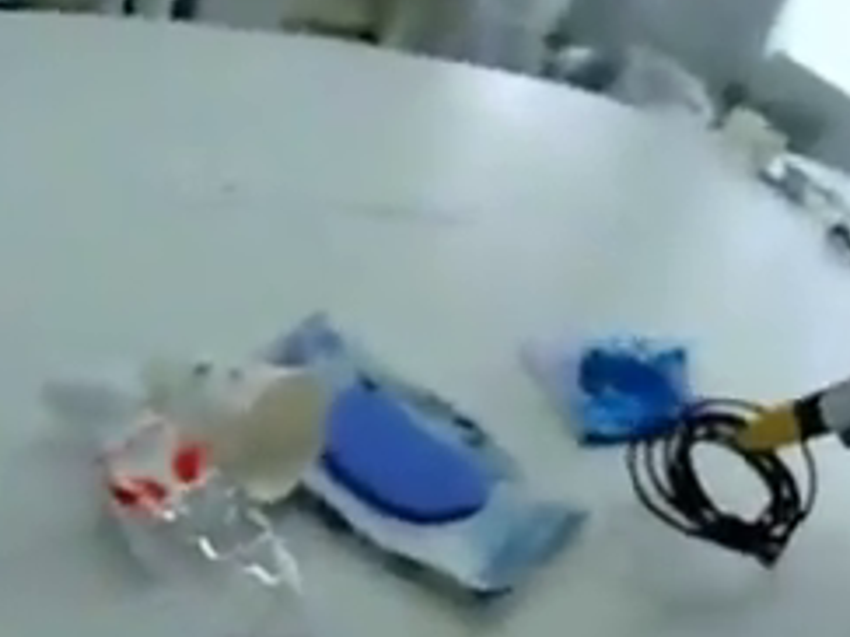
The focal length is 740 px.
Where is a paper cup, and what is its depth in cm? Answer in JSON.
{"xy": [257, 414], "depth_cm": 33.9}
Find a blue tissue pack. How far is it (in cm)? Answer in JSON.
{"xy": [411, 474], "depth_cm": 41.8}
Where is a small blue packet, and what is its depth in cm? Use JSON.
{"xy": [613, 386], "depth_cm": 55.1}
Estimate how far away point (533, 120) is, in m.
1.103
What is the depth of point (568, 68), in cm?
217.0
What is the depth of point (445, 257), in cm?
65.4
